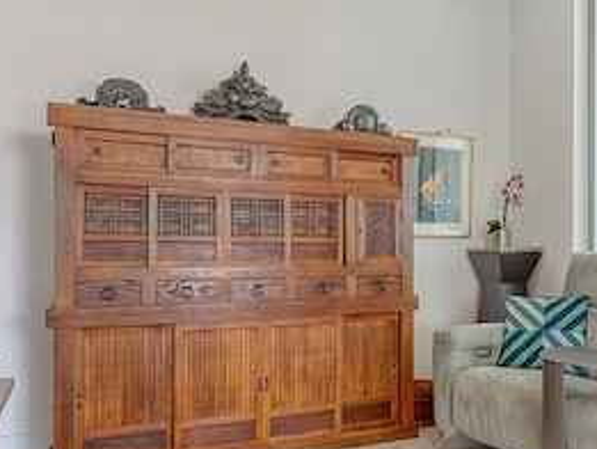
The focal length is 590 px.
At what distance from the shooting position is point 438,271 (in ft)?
13.7

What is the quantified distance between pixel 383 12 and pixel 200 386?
2770 mm

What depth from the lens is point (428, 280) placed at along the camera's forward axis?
416 cm

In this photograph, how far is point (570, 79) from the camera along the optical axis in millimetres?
3865

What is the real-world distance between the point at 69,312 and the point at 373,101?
2352 mm

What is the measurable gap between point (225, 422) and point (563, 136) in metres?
2.84

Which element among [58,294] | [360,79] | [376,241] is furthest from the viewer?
[360,79]

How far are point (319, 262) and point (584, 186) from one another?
193cm

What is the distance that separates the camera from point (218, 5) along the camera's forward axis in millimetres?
3788

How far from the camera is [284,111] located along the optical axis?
3.76m

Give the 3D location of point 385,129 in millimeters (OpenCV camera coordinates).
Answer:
(550, -570, 3609)

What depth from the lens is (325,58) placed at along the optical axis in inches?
157

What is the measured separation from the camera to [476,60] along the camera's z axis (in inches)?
174

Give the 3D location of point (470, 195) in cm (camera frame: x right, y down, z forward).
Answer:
(130, -21, 431)

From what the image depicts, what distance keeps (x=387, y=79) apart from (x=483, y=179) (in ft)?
3.41

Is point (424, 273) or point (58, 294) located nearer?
point (58, 294)

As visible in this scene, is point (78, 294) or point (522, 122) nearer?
point (78, 294)

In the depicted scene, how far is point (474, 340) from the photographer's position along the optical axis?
10.5 ft

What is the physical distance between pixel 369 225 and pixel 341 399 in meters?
1.01

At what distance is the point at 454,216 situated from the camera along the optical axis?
14.0ft

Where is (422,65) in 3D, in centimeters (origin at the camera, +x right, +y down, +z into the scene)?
(91, -113, 425)

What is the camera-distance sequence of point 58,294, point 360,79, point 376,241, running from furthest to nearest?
point 360,79 → point 376,241 → point 58,294

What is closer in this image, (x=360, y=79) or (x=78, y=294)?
(x=78, y=294)
